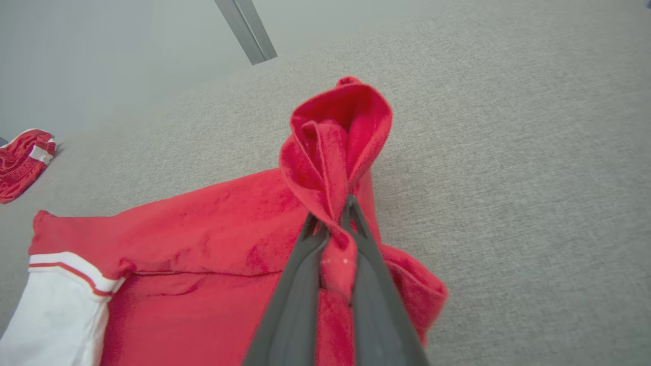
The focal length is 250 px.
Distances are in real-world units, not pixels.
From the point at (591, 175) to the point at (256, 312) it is 22.1 centimeters.
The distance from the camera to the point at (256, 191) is 19.5 centimeters.
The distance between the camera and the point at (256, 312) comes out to 15.2 centimeters.
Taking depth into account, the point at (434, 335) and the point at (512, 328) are 3.9 centimeters apart.
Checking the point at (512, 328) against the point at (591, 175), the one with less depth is the point at (512, 328).
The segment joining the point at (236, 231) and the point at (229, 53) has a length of 61.5 centimeters.
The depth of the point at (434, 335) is 13.1 centimeters.
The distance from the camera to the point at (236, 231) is 17.9 centimeters.
